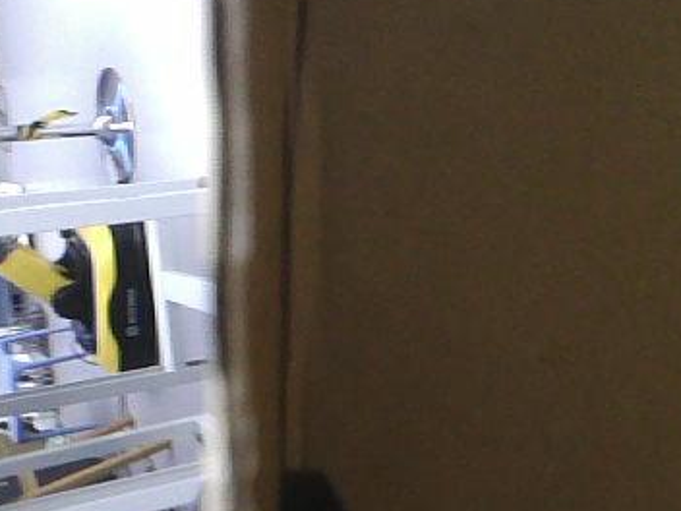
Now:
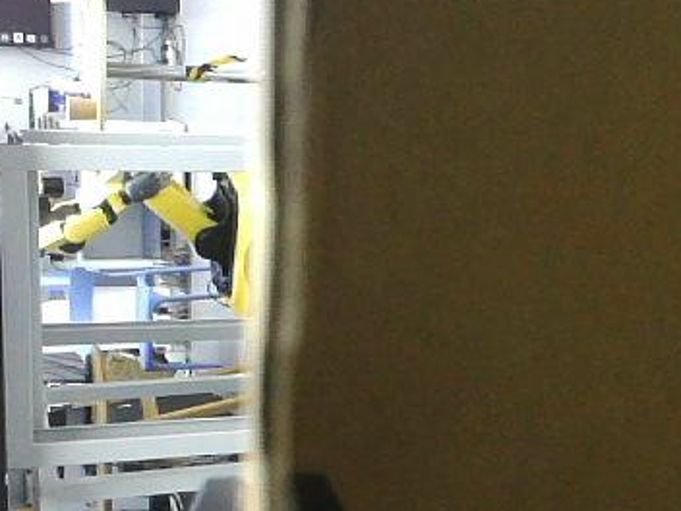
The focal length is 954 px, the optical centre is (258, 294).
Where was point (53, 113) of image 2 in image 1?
out of view
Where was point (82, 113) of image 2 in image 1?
out of view
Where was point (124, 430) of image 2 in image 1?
out of view
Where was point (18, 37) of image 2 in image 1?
out of view
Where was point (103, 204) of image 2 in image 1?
out of view
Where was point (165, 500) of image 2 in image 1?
out of view
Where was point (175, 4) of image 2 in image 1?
out of view
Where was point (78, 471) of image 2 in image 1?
out of view
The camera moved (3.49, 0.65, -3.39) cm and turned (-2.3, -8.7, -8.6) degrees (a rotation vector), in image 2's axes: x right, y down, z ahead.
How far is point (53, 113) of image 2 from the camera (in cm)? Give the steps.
In image 1: out of view, so can't triangulate
Depth by eye ≈ 337.2 cm
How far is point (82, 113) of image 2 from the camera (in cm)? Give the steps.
In image 1: out of view, so can't triangulate
Depth by eye ≈ 330.4 cm
